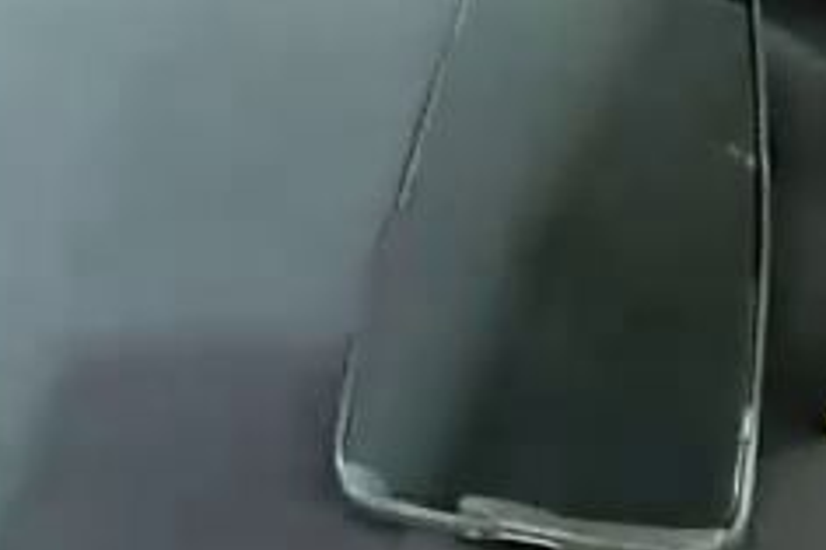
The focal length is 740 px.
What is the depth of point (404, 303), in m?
0.148
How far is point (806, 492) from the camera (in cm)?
12.7
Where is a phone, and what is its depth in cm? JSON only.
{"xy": [561, 348], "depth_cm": 13.7}
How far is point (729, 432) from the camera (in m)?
0.126
